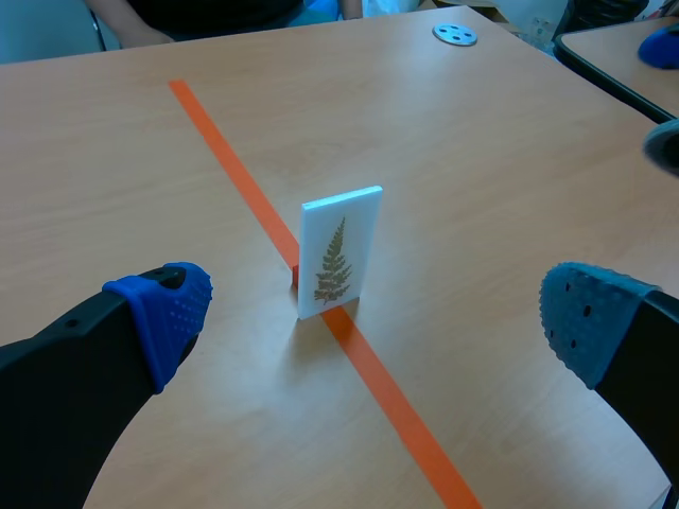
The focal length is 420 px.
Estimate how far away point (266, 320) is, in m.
0.314
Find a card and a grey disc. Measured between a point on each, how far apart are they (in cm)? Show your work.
Card: at (337, 223), depth ≈ 26.0 cm
Grey disc: at (453, 34), depth ≈ 64.5 cm
Gap across the image ≈ 37.5 cm
Depth gap = 64.5 - 26.0 = 38.5 cm
Straight-line distance = sqrt(gap across the image^2 + depth gap^2) = sqrt(37.5^2 + 38.5^2) = 53.7 cm
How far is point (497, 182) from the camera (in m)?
0.444
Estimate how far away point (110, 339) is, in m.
0.080
